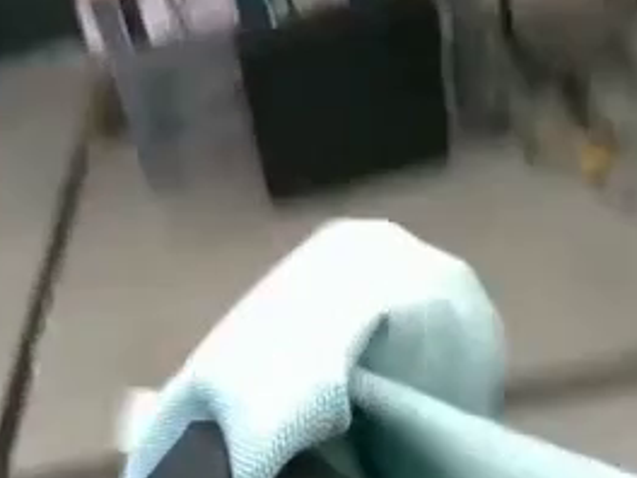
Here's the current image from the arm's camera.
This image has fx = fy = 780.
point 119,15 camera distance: 3.126 m
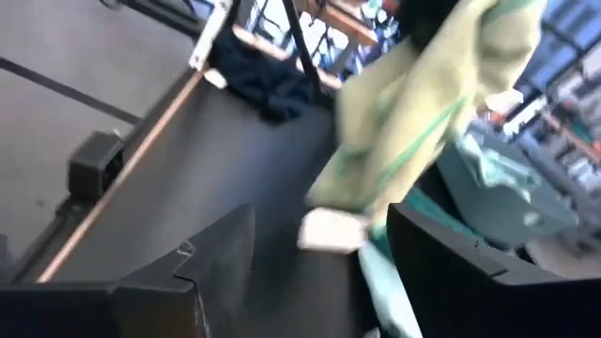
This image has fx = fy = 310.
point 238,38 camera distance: 0.568 m
